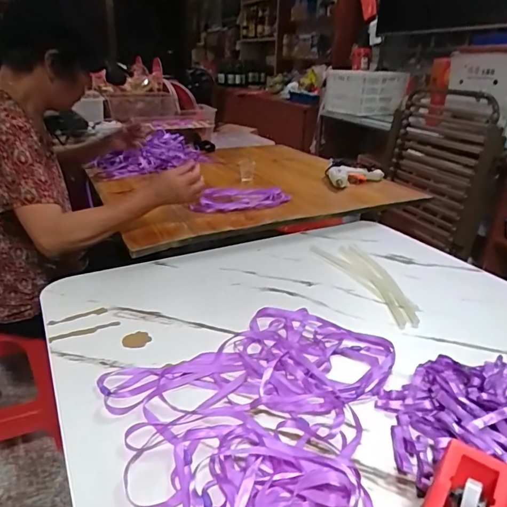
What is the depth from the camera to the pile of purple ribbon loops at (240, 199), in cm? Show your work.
Opposite edges: (197, 200), (290, 199)
Actual span parallel to the image plane ≈ 23.5 cm
Apparent span = sqrt((290 - 197)^2 + (200 - 199)^2) = 93 px
Focal length ≈ 420 px
Distance = focal length * actual span / apparent span = 420 * 23.5 / 93 = 106.1 cm
